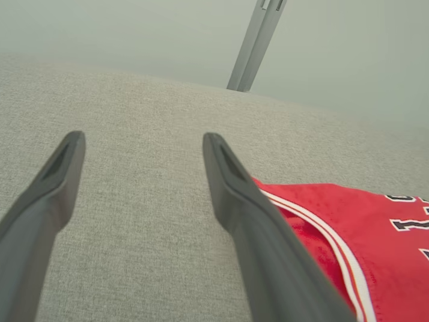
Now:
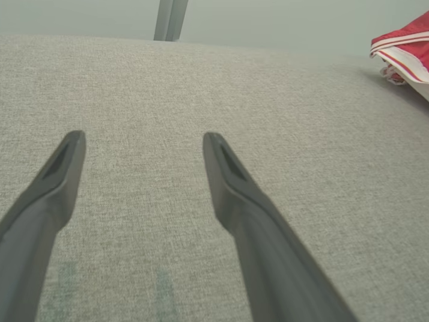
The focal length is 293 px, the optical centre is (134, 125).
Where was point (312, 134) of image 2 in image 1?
[359, 179]
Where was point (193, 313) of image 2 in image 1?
hidden
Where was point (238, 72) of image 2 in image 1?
[302, 125]
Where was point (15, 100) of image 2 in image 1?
[141, 118]
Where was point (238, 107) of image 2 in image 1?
[300, 149]
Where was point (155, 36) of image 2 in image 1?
[228, 87]
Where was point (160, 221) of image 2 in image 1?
hidden
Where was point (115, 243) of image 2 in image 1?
[211, 213]
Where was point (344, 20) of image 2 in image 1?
[414, 94]
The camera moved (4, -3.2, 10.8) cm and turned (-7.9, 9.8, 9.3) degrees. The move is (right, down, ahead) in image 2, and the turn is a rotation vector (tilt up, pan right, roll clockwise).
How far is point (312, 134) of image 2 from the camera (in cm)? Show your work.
Same point in image 1: (359, 179)
Lens distortion: too large to triangulate
Estimated depth ~ 25.5 cm
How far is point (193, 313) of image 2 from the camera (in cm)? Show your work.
Same point in image 1: hidden, so can't triangulate
Estimated depth ~ 13.7 cm
